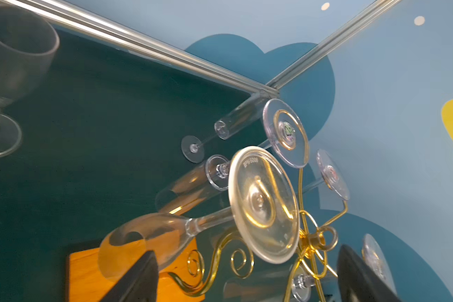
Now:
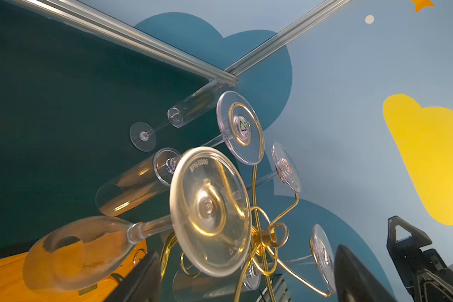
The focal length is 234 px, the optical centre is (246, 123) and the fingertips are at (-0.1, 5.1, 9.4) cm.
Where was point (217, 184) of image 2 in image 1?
[266, 181]
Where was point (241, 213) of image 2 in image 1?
[288, 213]
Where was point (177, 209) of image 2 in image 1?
[235, 198]
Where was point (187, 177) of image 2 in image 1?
[241, 172]
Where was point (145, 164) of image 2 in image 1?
[195, 172]
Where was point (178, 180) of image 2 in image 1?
[234, 173]
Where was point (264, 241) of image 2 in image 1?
[313, 244]
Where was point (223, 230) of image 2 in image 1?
[273, 223]
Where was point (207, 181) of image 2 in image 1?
[258, 178]
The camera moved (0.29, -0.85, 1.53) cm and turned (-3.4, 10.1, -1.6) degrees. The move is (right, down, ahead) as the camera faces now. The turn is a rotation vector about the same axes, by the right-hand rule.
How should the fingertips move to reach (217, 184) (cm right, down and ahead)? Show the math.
Same point in image 1: (266, 181)
Lens distortion: small
With the camera's turn undone = (266, 181) rotated by (3.4, -10.1, 1.6) degrees = (223, 166)
Parallax in y = 166 - 184 = -18 px
Pixels from centre = 166 - 123 = 43 px
Depth = (focal length * move down - pixels from centre * move ahead) / parallax = (234 * (-0.85) - 43 * 1.53) / (-18) = (-198.9 - 65.79) / (-18) = -264.69 / (-18) = 14.7 cm
Right of the camera ~ -1.8 cm
Down from the camera ~ 3.5 cm
Offset = (right, down, depth) - fingertips = (-1.8, 3.5, 14.7) - (-0.1, 5.1, 9.4) = (-1.7, -1.6, 5.3) cm
Would closing now pinch that exact spot? no
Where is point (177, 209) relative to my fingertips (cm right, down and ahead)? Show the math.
Same point in image 1: (235, 198)
Lens distortion: small
With the camera's turn undone = (235, 198) rotated by (3.4, -10.1, 1.6) degrees = (191, 184)
Parallax in y = 184 - 209 = -25 px
Pixels from centre = 184 - 123 = 61 px
Depth = (focal length * move down - pixels from centre * move ahead) / parallax = (234 * (-0.85) - 61 * 1.53) / (-25) = (-198.9 - 93.33) / (-25) = -292.23 / (-25) = 11.7 cm
Right of the camera ~ -3.5 cm
Down from the camera ~ 4.0 cm
Offset = (right, down, depth) - fingertips = (-3.5, 4.0, 11.7) - (-0.1, 5.1, 9.4) = (-3.4, -1.1, 2.3) cm
Would closing now pinch that exact spot? no
